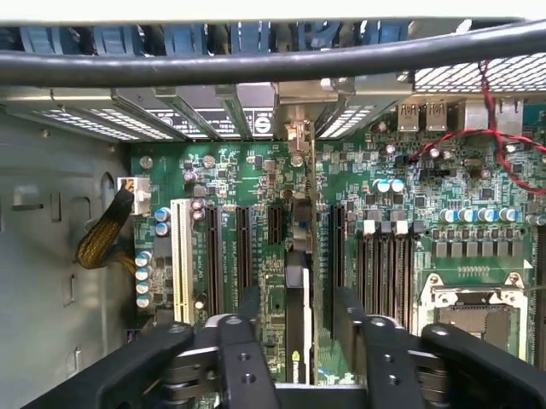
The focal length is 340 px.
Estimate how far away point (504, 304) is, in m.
0.229
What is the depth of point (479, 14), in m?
0.072
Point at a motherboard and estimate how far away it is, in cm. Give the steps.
Location: (431, 236)
Endpoints: (136, 273), (539, 237)
Apparent size = √((539 − 136)² + (273 − 237)²) = 405 px
Real size ≈ 27.4 cm
Depth = focal length × real size / apparent size = 340 × 27.4 / 405 = 23.0 cm
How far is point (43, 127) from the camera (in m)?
0.149
